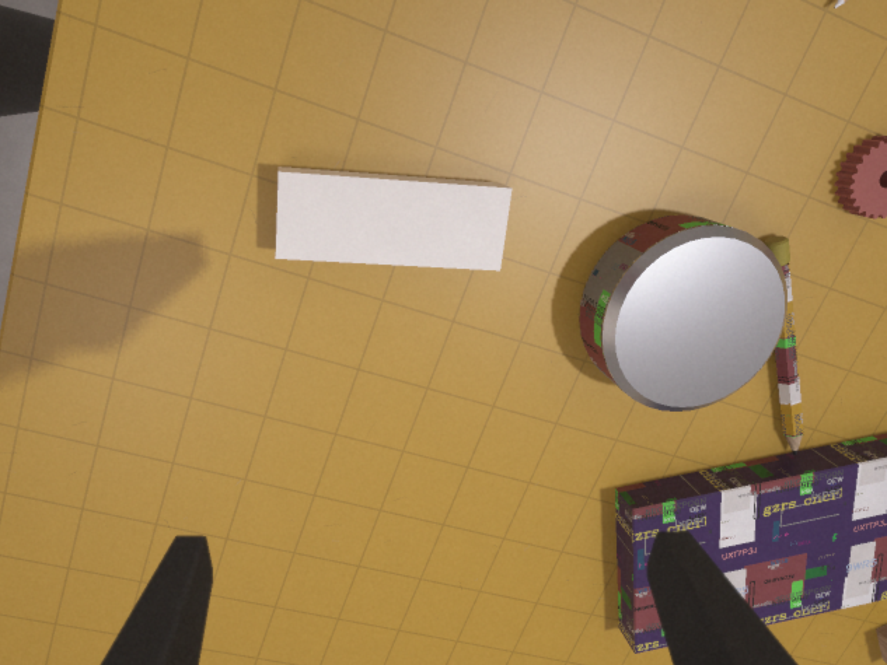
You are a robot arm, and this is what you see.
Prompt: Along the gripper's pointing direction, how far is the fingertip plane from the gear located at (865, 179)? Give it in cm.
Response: ~23 cm

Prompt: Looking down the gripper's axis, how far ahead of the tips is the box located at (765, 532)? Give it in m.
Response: ~0.17 m

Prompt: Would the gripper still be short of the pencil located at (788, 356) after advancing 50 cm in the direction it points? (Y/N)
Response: N

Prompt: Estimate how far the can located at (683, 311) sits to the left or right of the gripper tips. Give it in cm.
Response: right: 12 cm

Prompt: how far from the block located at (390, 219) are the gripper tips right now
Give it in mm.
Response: ~193 mm

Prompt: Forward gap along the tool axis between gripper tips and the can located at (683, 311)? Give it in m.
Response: ~0.18 m

